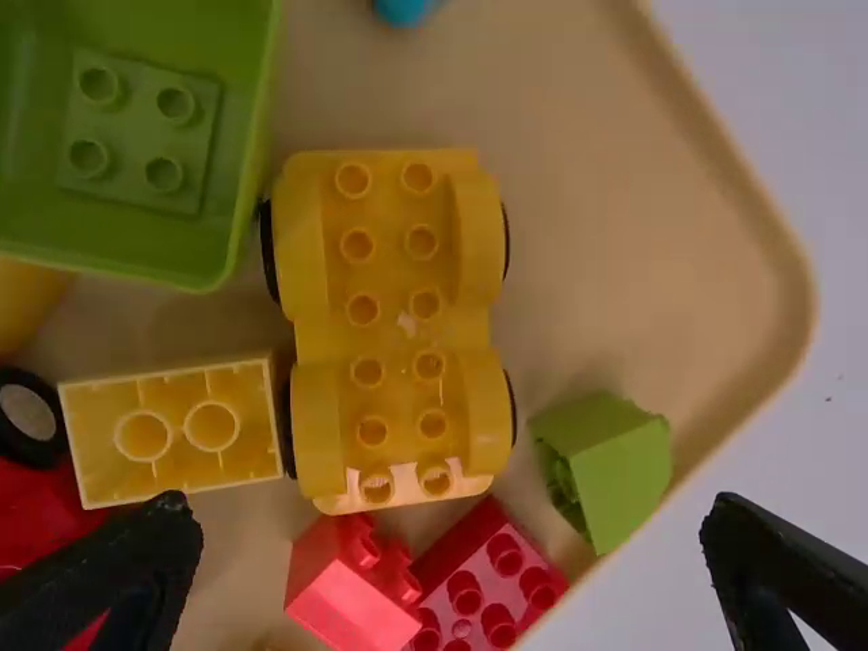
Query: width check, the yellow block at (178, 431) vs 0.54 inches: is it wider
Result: Yes
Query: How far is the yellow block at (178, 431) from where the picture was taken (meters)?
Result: Depth: 0.134 meters.
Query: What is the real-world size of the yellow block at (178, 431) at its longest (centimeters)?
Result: 4.8 centimeters.
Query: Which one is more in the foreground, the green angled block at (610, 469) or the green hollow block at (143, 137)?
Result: Pretty sure it's the green hollow block.
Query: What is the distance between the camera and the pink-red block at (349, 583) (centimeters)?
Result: Around 13.6 centimeters.
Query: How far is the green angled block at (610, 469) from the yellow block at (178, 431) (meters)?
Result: About 0.116 meters.
